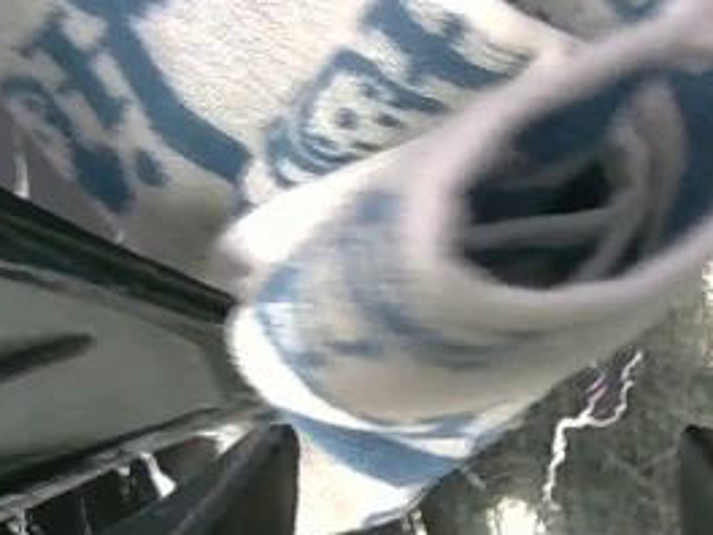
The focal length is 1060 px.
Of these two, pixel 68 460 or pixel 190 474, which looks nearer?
pixel 68 460

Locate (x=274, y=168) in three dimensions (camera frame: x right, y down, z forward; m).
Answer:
(-0.014, -0.018, 0.196)

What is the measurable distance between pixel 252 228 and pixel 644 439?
0.08 metres

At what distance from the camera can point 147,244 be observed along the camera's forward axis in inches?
9.01

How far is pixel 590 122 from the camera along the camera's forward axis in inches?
5.30

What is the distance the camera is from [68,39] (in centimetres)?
22.1

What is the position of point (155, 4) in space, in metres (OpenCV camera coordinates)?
(-0.036, -0.048, 0.203)

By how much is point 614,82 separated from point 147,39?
0.347ft

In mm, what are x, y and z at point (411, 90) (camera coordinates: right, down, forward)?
(9, -27, 167)

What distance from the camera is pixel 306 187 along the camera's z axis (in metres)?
0.19

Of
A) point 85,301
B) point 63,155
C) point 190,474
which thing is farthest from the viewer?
point 190,474

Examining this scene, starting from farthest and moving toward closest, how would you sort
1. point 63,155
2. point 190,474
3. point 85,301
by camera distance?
point 190,474 → point 63,155 → point 85,301

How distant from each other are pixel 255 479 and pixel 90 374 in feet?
0.27

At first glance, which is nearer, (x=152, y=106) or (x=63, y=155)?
(x=152, y=106)

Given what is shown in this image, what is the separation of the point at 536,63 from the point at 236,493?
0.08 m

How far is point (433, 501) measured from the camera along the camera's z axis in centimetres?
22.3

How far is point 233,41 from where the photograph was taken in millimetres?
193

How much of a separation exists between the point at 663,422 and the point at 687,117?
0.216ft

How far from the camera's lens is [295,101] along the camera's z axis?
18.8 centimetres

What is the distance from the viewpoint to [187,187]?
0.21m

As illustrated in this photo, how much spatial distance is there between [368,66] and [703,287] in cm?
6.4

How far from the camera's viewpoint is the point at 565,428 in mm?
192
